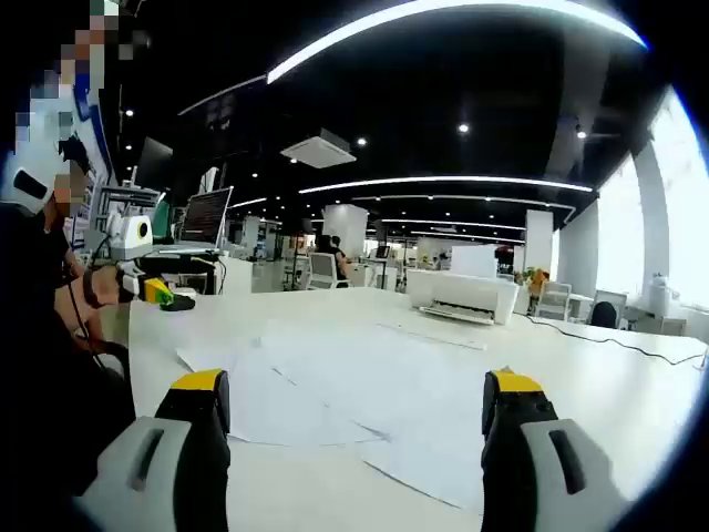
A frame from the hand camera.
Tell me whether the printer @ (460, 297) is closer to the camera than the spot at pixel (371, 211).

Yes

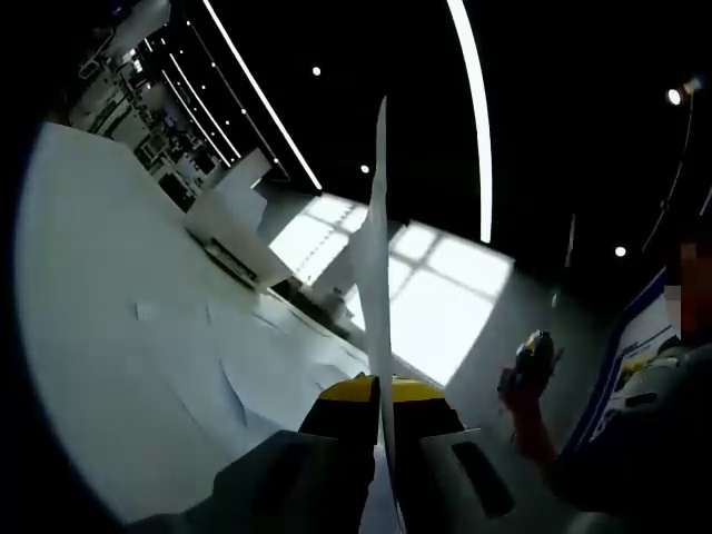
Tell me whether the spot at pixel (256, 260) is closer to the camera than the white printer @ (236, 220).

No

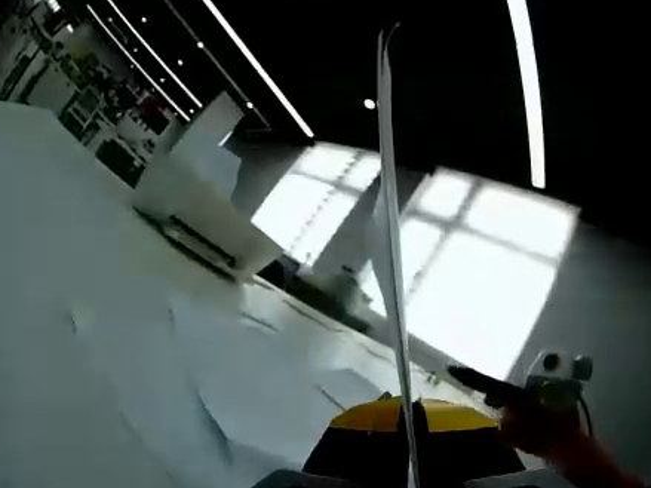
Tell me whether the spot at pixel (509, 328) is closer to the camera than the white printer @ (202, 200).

No

